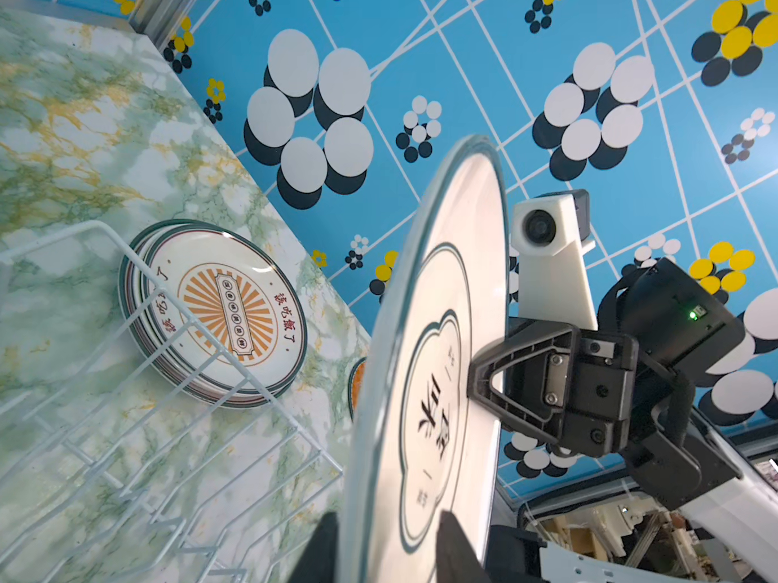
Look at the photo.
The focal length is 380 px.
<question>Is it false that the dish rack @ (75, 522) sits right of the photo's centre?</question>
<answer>Yes</answer>
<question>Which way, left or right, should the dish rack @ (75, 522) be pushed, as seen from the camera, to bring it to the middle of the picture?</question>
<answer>Right</answer>
